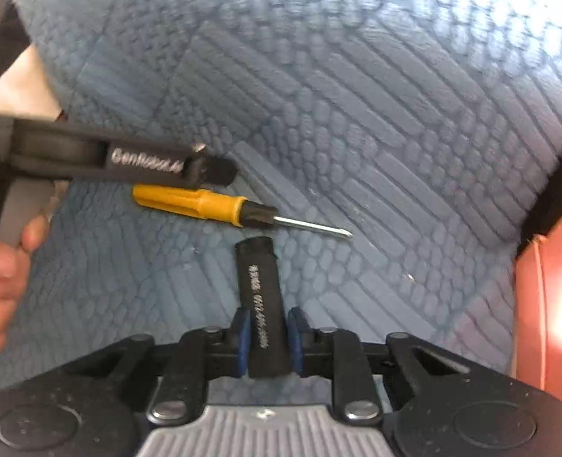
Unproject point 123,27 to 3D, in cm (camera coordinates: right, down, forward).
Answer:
(-8.5, -11.2, 14.0)

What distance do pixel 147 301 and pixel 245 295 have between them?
0.087 meters

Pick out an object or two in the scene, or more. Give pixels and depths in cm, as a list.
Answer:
- blue textured cushion [350,119]: 14.0 cm
- yellow-handled screwdriver [196,203]: 18.9 cm

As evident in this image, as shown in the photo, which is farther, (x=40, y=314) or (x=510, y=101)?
(x=40, y=314)

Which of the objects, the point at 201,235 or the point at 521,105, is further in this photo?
the point at 201,235

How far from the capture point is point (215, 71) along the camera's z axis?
0.477 ft

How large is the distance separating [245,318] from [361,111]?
0.099m

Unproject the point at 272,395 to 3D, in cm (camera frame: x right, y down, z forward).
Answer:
(-0.4, 8.5, 15.1)

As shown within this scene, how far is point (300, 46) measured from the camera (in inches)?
4.84

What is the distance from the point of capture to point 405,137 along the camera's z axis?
0.443ft

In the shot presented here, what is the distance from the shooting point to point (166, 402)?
5.8cm

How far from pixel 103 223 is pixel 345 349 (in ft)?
0.718

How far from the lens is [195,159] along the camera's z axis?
14.9 centimetres

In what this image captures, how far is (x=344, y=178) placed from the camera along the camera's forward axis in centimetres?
16.5

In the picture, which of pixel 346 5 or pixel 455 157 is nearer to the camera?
pixel 346 5

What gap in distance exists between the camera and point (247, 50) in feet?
0.432

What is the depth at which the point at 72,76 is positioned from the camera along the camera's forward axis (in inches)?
6.72

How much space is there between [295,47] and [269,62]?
15 millimetres
